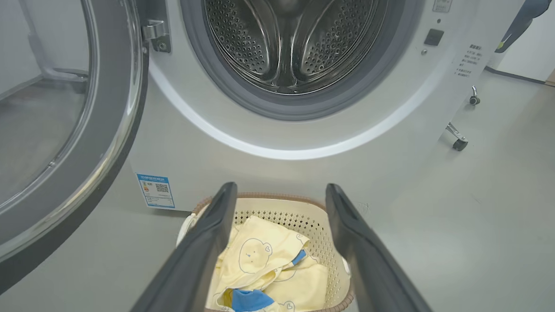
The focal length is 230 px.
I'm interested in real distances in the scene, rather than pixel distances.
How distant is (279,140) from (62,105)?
0.995 ft

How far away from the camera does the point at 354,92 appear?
1.230 ft

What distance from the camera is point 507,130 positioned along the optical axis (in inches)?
49.23

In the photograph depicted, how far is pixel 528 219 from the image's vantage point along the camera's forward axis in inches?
28.51

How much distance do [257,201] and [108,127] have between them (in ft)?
1.03

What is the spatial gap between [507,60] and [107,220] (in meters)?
3.04

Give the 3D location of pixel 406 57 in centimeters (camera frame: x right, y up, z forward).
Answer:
(19.1, 14.7, 34.2)

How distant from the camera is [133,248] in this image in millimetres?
485

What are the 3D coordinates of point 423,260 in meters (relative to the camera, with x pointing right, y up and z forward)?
(0.354, -0.255, 0.558)

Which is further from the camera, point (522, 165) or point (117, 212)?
point (522, 165)

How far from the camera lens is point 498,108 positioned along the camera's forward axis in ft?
4.89

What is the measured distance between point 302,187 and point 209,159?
196mm

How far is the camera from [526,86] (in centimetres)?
207.8

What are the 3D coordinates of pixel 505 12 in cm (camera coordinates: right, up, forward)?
(29.9, 18.9, 28.7)

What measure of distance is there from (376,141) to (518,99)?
2190 mm

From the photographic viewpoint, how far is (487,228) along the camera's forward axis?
2.192ft

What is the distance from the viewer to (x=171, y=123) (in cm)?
39.4

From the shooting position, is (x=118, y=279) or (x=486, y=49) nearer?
(x=486, y=49)

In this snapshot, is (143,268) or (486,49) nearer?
(486,49)

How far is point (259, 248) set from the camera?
0.43m

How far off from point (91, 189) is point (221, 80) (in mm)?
235

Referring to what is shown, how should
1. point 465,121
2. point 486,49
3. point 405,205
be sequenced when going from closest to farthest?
point 486,49
point 405,205
point 465,121

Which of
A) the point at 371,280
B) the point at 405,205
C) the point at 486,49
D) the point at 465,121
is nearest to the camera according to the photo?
the point at 371,280
